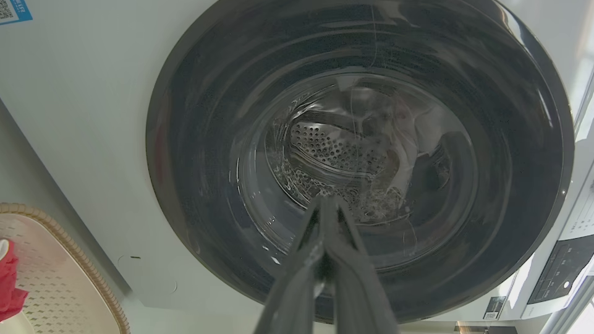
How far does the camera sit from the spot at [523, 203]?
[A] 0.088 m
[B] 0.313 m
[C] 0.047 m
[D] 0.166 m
[B] 0.313 m
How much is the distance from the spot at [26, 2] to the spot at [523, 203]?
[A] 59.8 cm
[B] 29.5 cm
[A] 59.8 cm
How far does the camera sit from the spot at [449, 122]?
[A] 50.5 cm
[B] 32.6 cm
[B] 32.6 cm
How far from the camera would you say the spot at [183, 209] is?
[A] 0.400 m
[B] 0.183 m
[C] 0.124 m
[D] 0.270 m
[A] 0.400 m
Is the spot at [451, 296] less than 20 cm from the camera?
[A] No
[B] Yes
[A] No
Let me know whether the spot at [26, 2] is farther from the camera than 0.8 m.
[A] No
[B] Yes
[A] No
